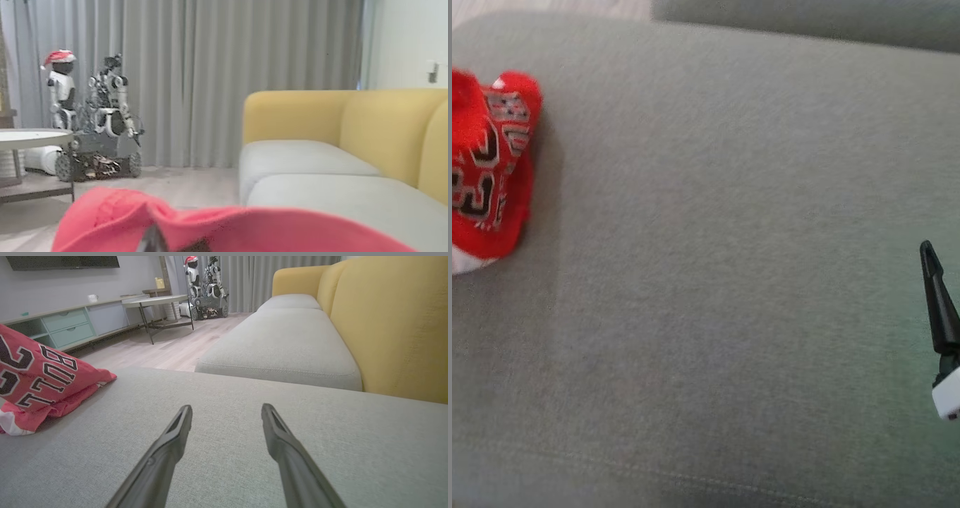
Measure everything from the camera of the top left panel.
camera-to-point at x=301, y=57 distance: 3.84 m
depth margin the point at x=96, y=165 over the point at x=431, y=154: 1.70 m
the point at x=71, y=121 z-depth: 3.56 m
